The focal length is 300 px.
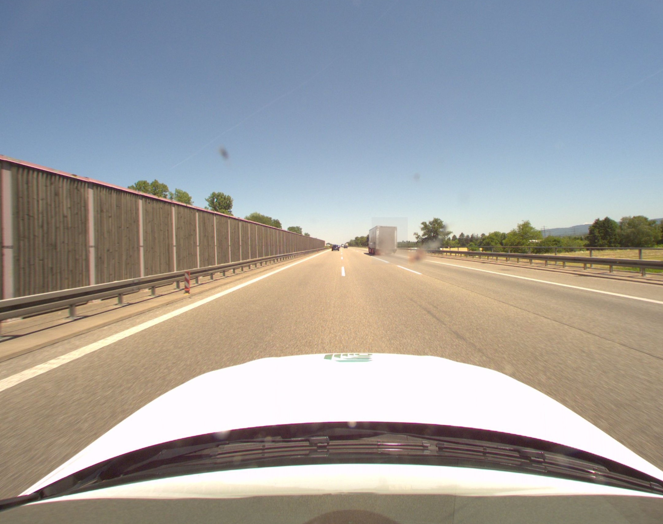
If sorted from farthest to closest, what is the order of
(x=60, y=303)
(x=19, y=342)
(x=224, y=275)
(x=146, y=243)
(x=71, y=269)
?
(x=224, y=275), (x=146, y=243), (x=71, y=269), (x=60, y=303), (x=19, y=342)

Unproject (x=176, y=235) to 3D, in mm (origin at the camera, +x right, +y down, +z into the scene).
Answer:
(-6334, -1112, 12520)

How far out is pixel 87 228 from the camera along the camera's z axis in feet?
26.9

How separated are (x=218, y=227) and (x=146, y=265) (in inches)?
249

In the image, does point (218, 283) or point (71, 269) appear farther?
point (218, 283)

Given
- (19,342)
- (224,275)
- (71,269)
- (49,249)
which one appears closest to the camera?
(19,342)

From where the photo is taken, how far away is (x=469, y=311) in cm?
642

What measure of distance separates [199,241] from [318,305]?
368 inches

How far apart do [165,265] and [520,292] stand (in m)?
12.4

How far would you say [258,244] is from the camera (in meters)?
24.5

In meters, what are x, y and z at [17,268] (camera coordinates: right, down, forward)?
(-6.51, 0.10, 6.53)

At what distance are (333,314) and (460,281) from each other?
6.72 meters

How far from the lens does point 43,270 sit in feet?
23.3

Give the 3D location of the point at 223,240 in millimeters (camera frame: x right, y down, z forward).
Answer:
(-6148, -1293, 17365)

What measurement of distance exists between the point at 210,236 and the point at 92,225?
725cm

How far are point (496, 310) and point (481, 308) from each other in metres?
0.32

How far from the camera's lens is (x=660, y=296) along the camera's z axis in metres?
7.54

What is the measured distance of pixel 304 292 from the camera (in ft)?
31.6

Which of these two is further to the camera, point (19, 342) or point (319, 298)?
point (319, 298)

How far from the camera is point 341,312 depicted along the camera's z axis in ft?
21.9

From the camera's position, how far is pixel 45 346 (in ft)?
16.1

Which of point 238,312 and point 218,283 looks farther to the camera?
point 218,283

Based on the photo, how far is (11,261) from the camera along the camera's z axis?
641cm
